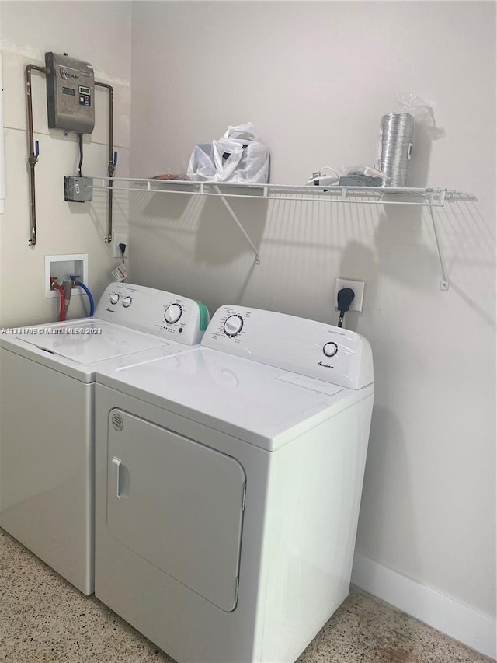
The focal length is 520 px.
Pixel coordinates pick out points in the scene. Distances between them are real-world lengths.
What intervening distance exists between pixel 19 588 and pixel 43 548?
0.15 metres

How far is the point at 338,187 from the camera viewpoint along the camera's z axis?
1.57 meters

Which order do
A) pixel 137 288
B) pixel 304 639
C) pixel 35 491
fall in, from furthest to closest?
pixel 137 288 > pixel 35 491 > pixel 304 639

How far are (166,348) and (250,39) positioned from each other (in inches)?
48.6

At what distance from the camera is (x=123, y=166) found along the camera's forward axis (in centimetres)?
252

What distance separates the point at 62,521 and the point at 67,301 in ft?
3.19

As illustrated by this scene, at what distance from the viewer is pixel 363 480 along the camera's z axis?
193 cm

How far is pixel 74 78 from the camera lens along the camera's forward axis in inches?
84.8

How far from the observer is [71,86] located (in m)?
2.15

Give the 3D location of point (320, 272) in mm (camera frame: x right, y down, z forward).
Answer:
(270, -222, 1966)

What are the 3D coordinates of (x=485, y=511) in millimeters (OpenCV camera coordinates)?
(767, 583, 1693)

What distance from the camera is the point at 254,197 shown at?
1.91 metres

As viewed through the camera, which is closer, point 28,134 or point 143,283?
point 28,134

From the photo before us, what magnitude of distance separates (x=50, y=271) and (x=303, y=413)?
4.72 ft

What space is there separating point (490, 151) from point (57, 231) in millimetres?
1729

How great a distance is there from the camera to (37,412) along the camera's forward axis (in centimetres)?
188

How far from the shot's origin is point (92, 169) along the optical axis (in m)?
2.38

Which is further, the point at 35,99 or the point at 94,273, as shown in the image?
the point at 94,273

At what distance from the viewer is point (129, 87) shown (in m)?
2.47

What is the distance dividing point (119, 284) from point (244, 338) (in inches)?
30.8

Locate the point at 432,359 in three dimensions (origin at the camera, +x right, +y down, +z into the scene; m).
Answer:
(0.61, 0.09, 1.74)

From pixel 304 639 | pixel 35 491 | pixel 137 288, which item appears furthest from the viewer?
pixel 137 288
